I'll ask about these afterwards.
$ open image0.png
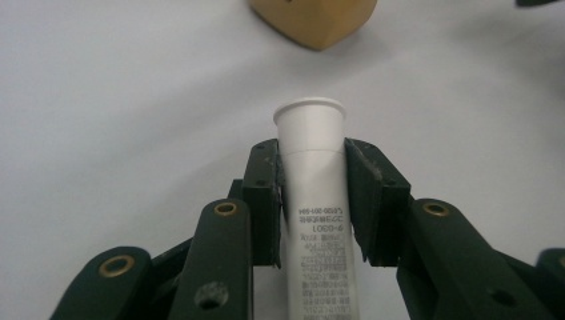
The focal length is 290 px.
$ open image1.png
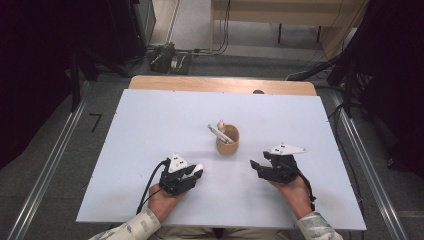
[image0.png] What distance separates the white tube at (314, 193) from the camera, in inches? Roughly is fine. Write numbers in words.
four inches

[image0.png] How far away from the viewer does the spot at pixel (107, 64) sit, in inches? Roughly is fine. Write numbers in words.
six inches

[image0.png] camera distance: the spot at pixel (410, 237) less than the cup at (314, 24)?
yes

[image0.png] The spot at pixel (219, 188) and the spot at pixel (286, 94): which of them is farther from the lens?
the spot at pixel (286, 94)

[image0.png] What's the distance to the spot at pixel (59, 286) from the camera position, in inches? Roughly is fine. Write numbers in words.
four inches

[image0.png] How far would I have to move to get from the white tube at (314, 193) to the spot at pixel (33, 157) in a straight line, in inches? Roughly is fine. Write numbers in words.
four inches

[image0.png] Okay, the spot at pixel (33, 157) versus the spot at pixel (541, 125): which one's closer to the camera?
the spot at pixel (33, 157)

